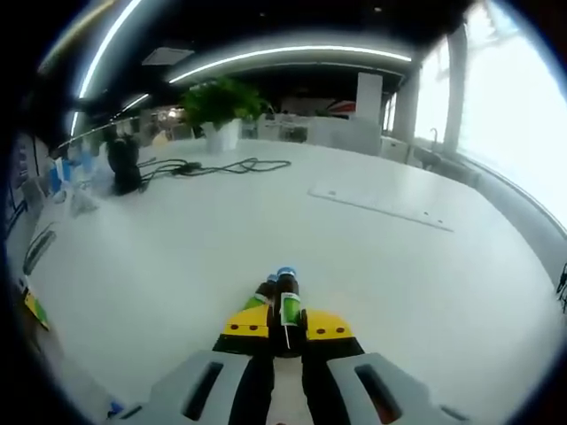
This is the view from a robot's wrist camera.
**i need the depth for the spot at pixel (229, 297)
[cm]**
14.8 cm

**How far are the spot at pixel (191, 164) and the spot at pixel (376, 74) from each other in cm?**
518.1 cm

**Find the depth of the spot at pixel (316, 270). [cm]**
18.4 cm

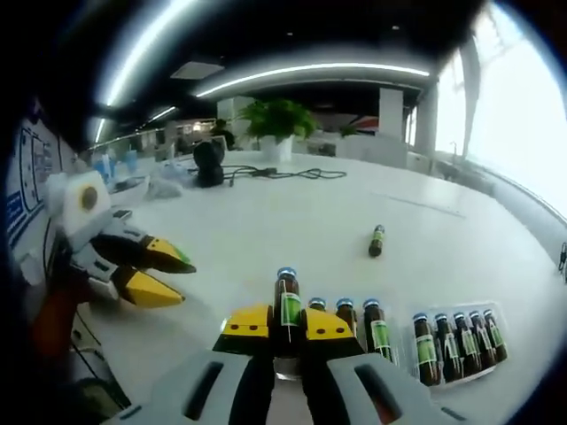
**i need the depth for the spot at pixel (350, 130)
[cm]**
446.3 cm

**How far are the spot at pixel (159, 104) and the spot at pixel (309, 79) from each other in cm?**
445.7 cm

**Find the depth of the spot at pixel (159, 104). [cm]**
379.3 cm

